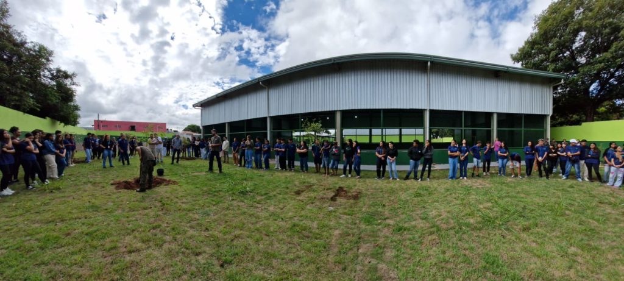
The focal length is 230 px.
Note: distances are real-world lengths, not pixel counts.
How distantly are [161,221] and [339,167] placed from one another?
950 centimetres

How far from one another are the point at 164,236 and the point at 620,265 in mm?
6857

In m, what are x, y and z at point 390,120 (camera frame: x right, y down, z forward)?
(4.49, -1.11, 12.91)

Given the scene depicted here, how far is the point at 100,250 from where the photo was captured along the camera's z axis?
329 centimetres

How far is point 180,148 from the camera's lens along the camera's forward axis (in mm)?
12961

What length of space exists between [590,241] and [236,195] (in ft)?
23.7

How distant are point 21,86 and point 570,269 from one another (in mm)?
29135

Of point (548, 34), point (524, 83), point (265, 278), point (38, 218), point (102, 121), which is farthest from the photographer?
point (102, 121)

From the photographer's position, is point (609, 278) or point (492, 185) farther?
point (492, 185)

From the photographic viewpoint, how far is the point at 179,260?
3162 millimetres

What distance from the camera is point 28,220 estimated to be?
414 centimetres

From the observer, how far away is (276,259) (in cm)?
336

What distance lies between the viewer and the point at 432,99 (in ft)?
40.5

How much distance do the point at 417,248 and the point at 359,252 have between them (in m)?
0.99

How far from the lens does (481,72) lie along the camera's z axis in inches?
522

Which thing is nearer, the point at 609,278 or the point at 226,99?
the point at 609,278

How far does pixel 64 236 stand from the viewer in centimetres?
361

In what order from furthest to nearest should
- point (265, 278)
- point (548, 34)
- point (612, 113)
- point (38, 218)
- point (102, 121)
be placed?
point (102, 121) > point (612, 113) > point (548, 34) > point (38, 218) > point (265, 278)

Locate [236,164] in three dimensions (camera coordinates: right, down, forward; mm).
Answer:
(-4273, 1373, 12789)

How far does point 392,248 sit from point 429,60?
431 inches

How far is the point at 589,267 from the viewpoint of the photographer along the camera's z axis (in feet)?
10.5

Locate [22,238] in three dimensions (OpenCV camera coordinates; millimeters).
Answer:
(-4487, 1522, 3523)

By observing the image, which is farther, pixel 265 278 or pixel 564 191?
pixel 564 191
